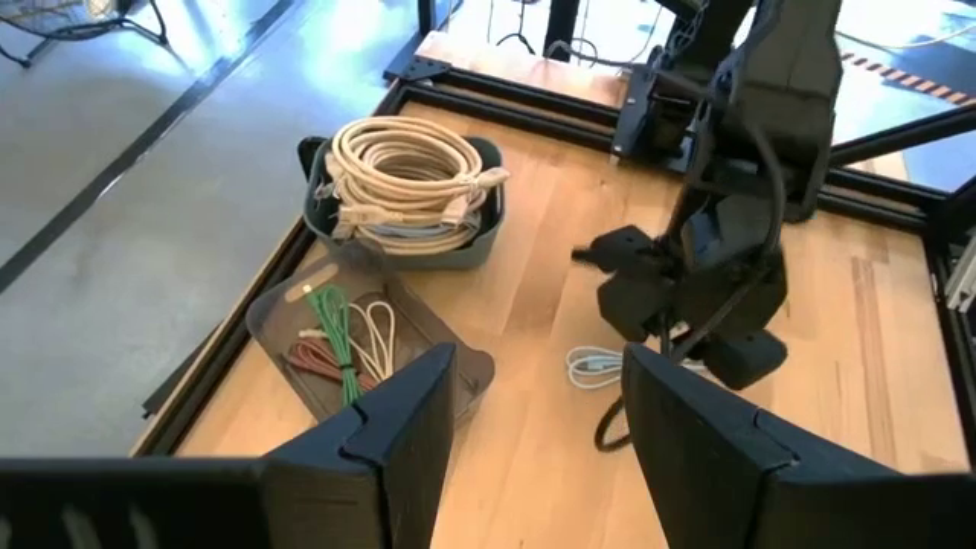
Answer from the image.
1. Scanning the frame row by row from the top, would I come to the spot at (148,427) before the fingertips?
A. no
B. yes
A.
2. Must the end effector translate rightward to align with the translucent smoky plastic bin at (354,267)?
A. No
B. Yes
A.
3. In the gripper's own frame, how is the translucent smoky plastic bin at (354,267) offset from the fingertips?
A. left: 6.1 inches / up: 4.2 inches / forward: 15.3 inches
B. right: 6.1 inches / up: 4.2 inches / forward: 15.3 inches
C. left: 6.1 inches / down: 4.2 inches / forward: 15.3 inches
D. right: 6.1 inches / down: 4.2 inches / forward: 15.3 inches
C.
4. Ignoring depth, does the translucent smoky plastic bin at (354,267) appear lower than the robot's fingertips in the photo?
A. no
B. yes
A.
